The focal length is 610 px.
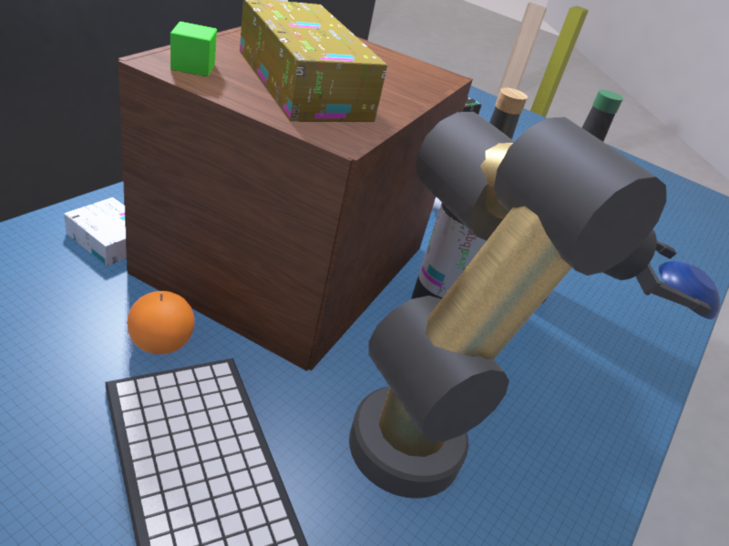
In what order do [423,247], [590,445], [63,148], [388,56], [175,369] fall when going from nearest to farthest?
[175,369] → [590,445] → [388,56] → [423,247] → [63,148]

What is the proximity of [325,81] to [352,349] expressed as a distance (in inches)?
12.58

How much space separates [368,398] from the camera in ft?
2.071

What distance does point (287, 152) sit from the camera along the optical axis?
1.834ft

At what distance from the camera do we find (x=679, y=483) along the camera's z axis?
147.4 cm

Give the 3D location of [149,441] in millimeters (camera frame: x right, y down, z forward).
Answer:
(-198, 156, 564)

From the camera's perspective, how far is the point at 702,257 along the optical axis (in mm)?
1095

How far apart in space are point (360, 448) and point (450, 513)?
0.106 meters

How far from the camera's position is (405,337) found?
1.765 ft

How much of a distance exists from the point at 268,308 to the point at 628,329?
52.7cm

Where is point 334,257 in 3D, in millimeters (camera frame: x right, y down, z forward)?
(-29, -15, 597)

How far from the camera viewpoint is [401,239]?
805mm

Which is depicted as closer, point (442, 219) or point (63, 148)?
point (442, 219)

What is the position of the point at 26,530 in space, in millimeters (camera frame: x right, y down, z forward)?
(-272, 208, 494)

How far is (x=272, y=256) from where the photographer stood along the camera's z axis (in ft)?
2.067

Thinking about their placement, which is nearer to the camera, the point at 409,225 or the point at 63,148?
the point at 409,225

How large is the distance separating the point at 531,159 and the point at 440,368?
18.3 centimetres

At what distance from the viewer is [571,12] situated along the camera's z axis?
7.362ft

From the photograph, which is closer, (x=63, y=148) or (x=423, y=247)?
(x=423, y=247)

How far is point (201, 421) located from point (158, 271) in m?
0.221

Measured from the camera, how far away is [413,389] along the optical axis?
1.702ft

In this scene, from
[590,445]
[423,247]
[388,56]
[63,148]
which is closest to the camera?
[590,445]

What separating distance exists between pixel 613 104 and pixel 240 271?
474 mm
